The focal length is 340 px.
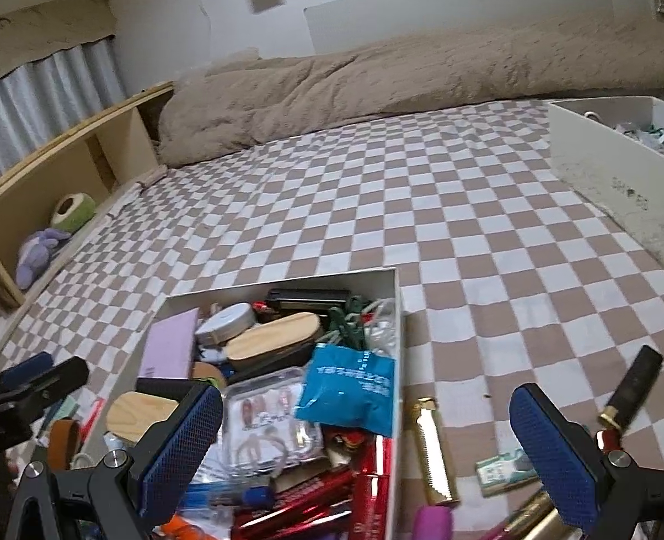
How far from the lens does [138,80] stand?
46.26 inches

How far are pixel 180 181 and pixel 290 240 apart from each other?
61.3 cm

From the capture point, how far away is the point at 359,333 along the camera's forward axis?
0.251m

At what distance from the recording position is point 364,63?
87.9cm

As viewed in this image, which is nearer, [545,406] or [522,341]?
[545,406]

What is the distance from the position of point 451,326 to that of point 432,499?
147mm

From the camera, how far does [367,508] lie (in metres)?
0.150

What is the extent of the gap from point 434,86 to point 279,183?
49.6cm

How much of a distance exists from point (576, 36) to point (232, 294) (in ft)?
3.561

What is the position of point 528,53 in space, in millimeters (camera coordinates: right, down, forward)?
(491, -581, 647)

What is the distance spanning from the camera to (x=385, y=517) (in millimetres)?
144

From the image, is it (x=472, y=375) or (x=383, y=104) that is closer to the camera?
(x=472, y=375)

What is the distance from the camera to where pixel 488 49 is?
2.288 ft

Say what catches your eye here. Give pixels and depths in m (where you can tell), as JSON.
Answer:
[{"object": "white cardboard box", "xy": [395, 349]}, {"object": "black-and-gold tube", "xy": [631, 388], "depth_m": 0.158}, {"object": "gold comb", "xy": [435, 451], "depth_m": 0.188}, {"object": "green card", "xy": [504, 470], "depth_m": 0.159}]

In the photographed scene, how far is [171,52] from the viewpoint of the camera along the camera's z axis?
109.1 cm

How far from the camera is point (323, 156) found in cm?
69.8

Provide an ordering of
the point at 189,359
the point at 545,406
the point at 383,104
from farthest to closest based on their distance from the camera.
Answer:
1. the point at 383,104
2. the point at 189,359
3. the point at 545,406

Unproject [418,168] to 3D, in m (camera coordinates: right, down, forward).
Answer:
(0.143, -0.173, 0.542)
